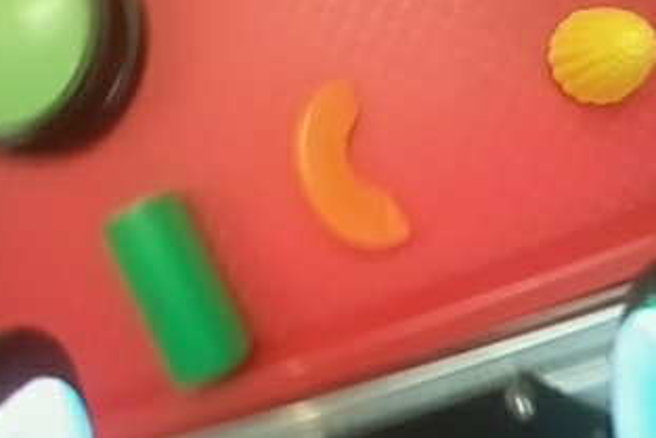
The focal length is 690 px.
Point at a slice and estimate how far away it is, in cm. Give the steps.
Pixel: (344, 164)
Endpoints: (311, 97), (373, 250)
Size in pixels = sqrt((373 - 311)^2 + (250 - 97)^2) = 165 px
True size: about 5.6 cm
Distance from the camera = focal length * true size / size in pixels = 690 * 5.6 / 165 = 23.4 cm
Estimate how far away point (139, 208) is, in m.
0.23
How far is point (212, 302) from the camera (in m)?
0.23
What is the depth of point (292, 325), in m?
0.24
